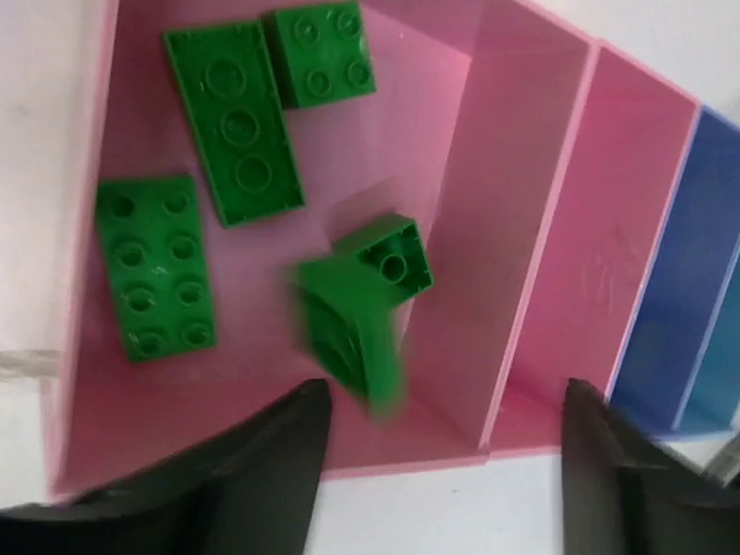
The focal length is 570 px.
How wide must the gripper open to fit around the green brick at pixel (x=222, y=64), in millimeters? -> Approximately 30 millimeters.
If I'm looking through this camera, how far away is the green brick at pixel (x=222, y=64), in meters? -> Approximately 0.187 meters.
